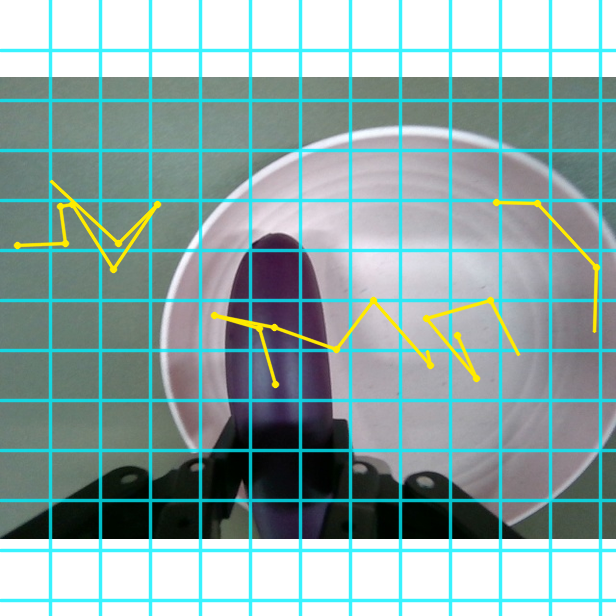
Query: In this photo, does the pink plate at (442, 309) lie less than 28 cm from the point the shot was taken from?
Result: yes
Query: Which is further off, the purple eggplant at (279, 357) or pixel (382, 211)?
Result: I'd go with pixel (382, 211).
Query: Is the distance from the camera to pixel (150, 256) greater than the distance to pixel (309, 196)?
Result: yes
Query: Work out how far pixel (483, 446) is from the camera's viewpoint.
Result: Close to 18.8 cm.
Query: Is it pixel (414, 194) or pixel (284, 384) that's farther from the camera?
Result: Pixel (414, 194) is more distant.
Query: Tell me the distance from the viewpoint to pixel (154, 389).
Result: Somewhere near 19.9 cm.
